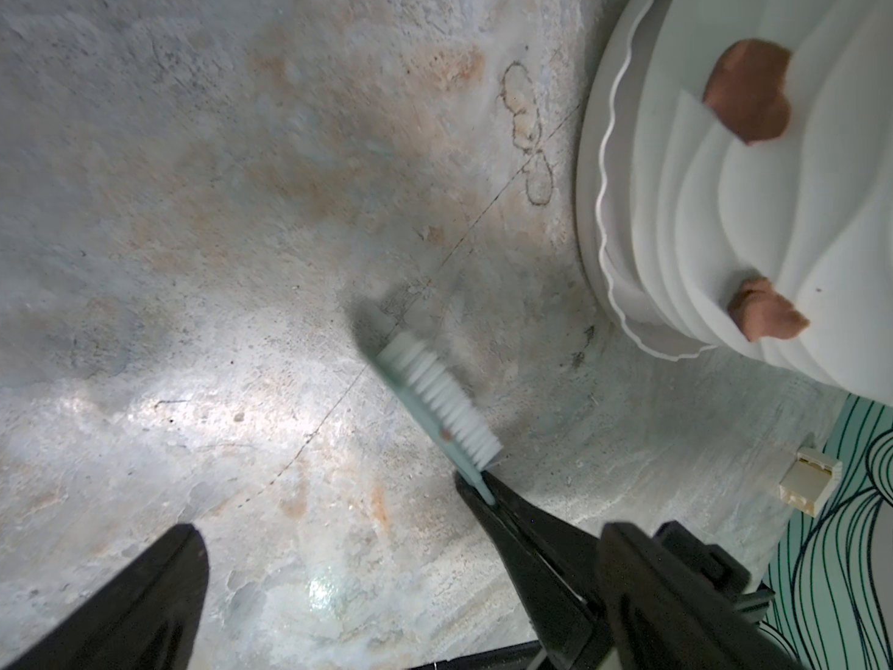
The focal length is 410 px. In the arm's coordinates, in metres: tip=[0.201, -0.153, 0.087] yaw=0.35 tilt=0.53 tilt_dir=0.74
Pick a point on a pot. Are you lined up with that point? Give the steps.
Pot: pixel (868, 192)
Going straight down, the gripper lands at: (307, 394)
Gap right in the image: about 0.131 m
Gap up in the image: about 0.073 m
Image right, in the arm's axes = (cos(yaw), sin(yaw)) = (cos(0.35), sin(0.35)) = (0.939, 0.343)
Image up, in the arm's axes = (-sin(yaw), cos(yaw)) = (-0.343, 0.939)
Move = gap right * image right + gap up * image up = 0.131 * (0.939, 0.343) + 0.073 * (-0.343, 0.939) = (0.098, 0.113) m
Goal = tip + move = (0.201, -0.153) + (0.098, 0.113) = (0.299, -0.040) m
Length of the move = sqrt(0.098^2 + 0.113^2) = 0.150 m
Lined up (within 0.02 m)? 0.150 >= 0.02, so no
